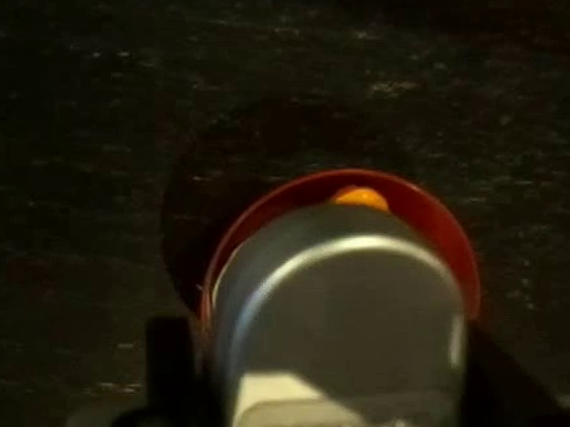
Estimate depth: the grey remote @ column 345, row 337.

Roughly 15 cm.

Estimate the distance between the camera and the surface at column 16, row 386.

Roughly 44 cm.

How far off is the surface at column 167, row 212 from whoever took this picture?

Roughly 44 cm.

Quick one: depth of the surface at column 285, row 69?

Roughly 44 cm.

